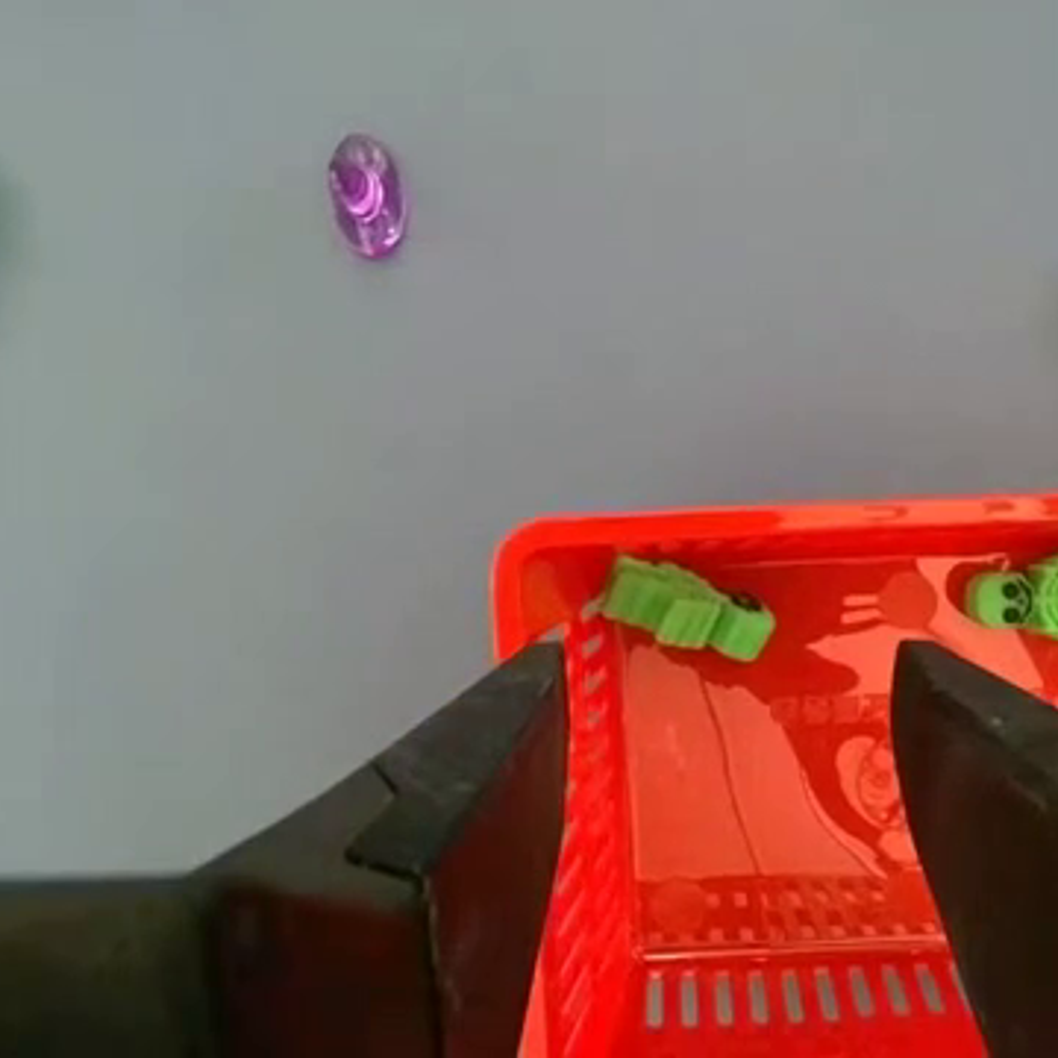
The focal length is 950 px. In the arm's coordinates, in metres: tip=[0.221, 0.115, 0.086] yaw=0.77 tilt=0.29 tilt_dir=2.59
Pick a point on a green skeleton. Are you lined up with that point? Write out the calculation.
Green skeleton: pixel (1053, 601)
Where the gripper would land: (734, 593)
Offset right in the picture: about 0.064 m
Offset up in the picture: about -0.002 m
Picture right, in the arm's axes = (cos(yaw), sin(yaw)) = (cos(0.77), sin(0.77)) = (0.718, 0.696)
Picture up, in the arm's axes = (-sin(yaw), cos(yaw)) = (-0.696, 0.718)
Move = offset right * picture right + offset up * picture up = 0.064 * (0.718, 0.696) + (-0.002) * (-0.696, 0.718) = (0.047, 0.043) m
Goal = tip + move = (0.221, 0.115) + (0.047, 0.043) = (0.268, 0.158) m
Length of the move = sqrt(0.047^2 + 0.043^2) = 0.064 m
Lined up (within 0.02 m)? 0.064 >= 0.02, so no
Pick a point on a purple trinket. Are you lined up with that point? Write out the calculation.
Purple trinket: pixel (362, 174)
Where the gripper would land: (734, 593)
Offset right in the picture: about -0.075 m
Offset up in the picture: about 0.084 m
Picture right, in the arm's axes = (cos(yaw), sin(yaw)) = (cos(0.77), sin(0.77)) = (0.718, 0.696)
Picture up, in the arm's axes = (-sin(yaw), cos(yaw)) = (-0.696, 0.718)
Move = offset right * picture right + offset up * picture up = -0.075 * (0.718, 0.696) + 0.084 * (-0.696, 0.718) = (-0.112, 0.008) m
Goal = tip + move = (0.221, 0.115) + (-0.112, 0.008) = (0.109, 0.123) m
Length of the move = sqrt((-0.112)^2 + 0.008^2) = 0.112 m
Lined up (within 0.02 m)? 0.112 >= 0.02, so no
